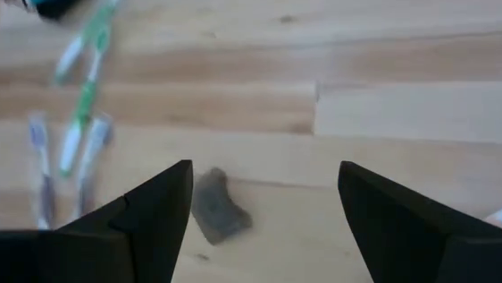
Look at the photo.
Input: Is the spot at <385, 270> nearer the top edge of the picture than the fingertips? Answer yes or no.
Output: No
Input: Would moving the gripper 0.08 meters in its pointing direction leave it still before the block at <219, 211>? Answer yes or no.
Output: yes
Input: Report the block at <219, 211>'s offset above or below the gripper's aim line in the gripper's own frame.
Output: 0.115 meters down
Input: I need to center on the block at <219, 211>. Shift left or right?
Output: Left!
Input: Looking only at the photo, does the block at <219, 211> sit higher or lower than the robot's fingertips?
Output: Lower
